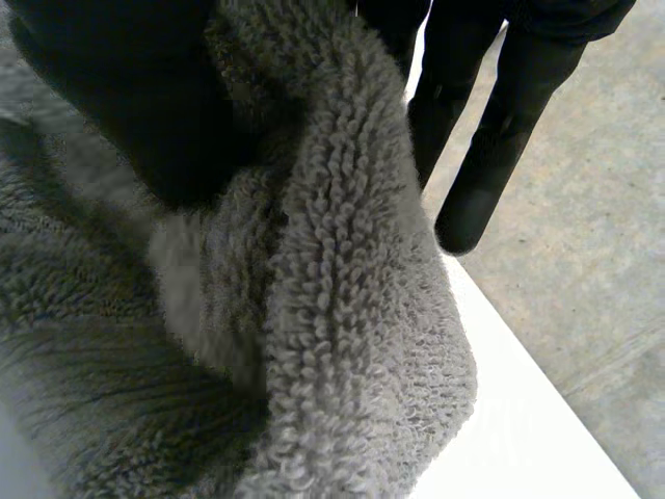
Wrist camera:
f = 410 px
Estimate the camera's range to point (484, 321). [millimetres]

Roughly 512 millimetres.

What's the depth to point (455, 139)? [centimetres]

About 80 centimetres from the camera.

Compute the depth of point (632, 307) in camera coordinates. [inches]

It's roughly 21 inches from the lens.

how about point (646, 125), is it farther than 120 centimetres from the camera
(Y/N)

N

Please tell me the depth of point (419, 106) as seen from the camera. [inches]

Approximately 5 inches.

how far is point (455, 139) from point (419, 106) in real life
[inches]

approx 28 inches

